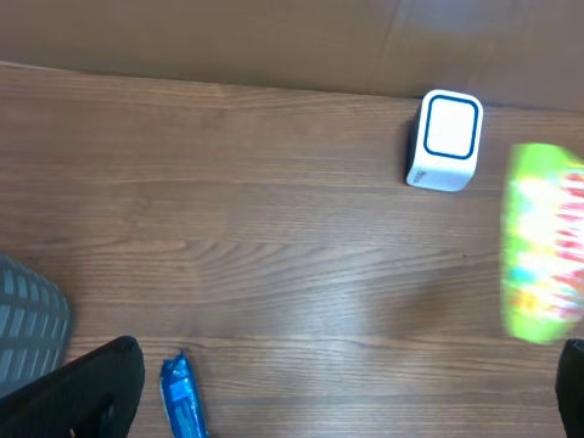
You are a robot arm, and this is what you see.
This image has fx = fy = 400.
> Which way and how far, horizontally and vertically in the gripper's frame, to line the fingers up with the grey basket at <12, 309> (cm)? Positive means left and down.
[28.5, 14.3]
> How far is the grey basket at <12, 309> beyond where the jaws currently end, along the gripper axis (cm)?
19.3
